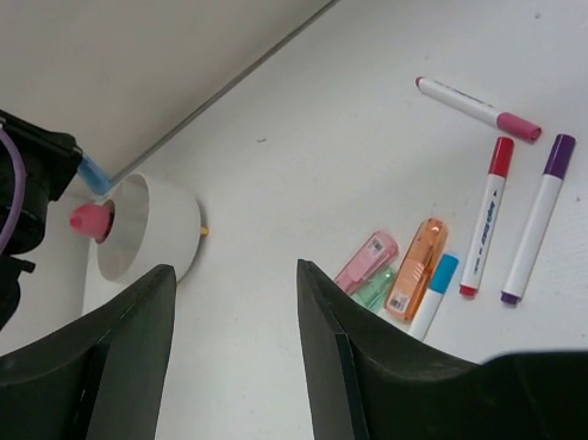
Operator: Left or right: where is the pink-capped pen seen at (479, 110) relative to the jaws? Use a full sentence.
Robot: Measured against the claw, the pink-capped pen seen at (479, 110) lies right.
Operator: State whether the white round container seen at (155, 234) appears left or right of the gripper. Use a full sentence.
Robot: Relative to the end effector, the white round container seen at (155, 234) falls on the left.
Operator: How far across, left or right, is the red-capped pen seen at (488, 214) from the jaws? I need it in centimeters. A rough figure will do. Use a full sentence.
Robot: For the fingers to line up with the red-capped pen seen at (488, 214), the hand should shift 18 cm right.
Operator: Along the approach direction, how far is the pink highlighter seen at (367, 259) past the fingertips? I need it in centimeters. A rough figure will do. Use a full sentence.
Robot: The approach depth from the fingertips to the pink highlighter seen at (367, 259) is about 15 cm.
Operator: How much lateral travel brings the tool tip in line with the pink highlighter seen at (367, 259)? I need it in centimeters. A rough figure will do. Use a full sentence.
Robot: The lateral shift required before the jaws line up with the pink highlighter seen at (367, 259) is 11 cm right.
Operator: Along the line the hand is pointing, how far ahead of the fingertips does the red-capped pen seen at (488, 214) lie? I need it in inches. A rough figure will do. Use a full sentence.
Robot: The approach-axis offset between the TCP and the red-capped pen seen at (488, 214) is 6 in.
